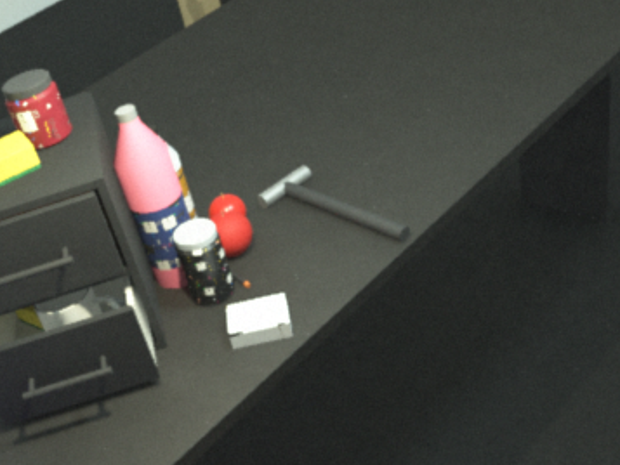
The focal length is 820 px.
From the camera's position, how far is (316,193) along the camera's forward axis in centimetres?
145.1

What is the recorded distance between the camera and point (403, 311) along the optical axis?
2501 millimetres

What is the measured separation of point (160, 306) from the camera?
1311 millimetres

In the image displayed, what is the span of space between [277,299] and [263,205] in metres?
0.299

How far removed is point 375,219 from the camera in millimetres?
1357

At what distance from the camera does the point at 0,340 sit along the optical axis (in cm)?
119.9

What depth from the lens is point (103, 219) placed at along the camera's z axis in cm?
106.9

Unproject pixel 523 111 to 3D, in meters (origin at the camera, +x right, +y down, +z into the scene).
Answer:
(0.380, -0.218, 1.591)

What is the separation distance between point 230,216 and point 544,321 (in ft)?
4.256

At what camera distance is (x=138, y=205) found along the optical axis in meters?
1.252

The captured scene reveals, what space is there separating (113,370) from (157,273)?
0.248 metres

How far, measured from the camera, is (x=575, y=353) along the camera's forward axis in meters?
2.264

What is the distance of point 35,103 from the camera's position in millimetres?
1112

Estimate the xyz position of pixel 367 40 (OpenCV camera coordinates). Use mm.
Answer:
(128, -449, 1992)

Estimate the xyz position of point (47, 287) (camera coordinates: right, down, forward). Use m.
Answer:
(-0.361, 0.076, 1.099)
